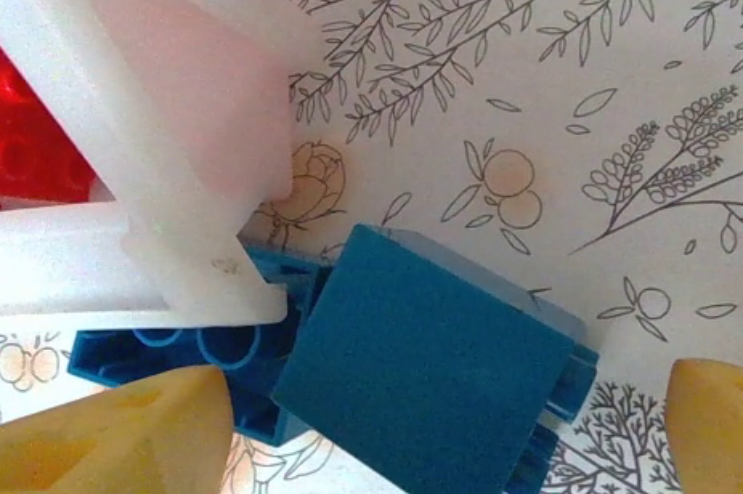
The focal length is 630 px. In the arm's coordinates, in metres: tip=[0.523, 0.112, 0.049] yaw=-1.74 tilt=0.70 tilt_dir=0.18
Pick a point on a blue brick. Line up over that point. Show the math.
Blue brick: pixel (427, 364)
Going straight down, the gripper lands at: (449, 395)
Offset right in the picture ≈ -0.003 m
Offset up in the picture ≈ 0.005 m
Picture right, in the arm's axes = (cos(yaw), sin(yaw)) = (cos(-1.74), sin(-1.74)) = (-0.168, -0.986)
Picture up, in the arm's axes = (-sin(yaw), cos(yaw)) = (0.986, -0.168)
Move = offset right * picture right + offset up * picture up = -0.003 * (-0.168, -0.986) + 0.005 * (0.986, -0.168) = (0.005, 0.002) m
Target = tip + move = (0.523, 0.112) + (0.005, 0.002) = (0.528, 0.114) m
Distance to move = sqrt(0.005^2 + 0.002^2) = 0.005 m
Already lined up (within 0.02 m)? 0.005 < 0.02, so yes
